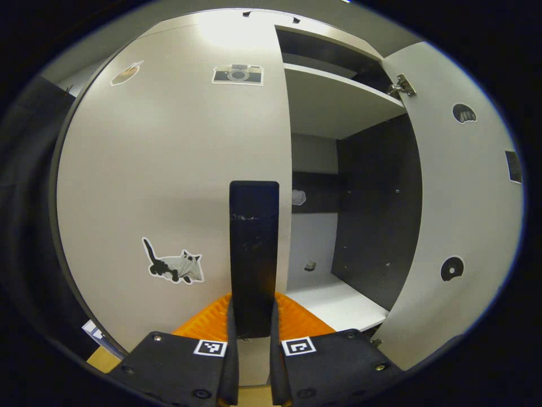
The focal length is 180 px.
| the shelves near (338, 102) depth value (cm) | 25.6 |
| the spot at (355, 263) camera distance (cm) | 40.9 |
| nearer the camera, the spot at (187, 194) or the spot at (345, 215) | spot at (187, 194) |
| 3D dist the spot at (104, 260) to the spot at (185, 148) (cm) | 14.8 |
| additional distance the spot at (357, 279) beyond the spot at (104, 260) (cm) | 28.0 |
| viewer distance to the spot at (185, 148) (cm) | 12.9 |
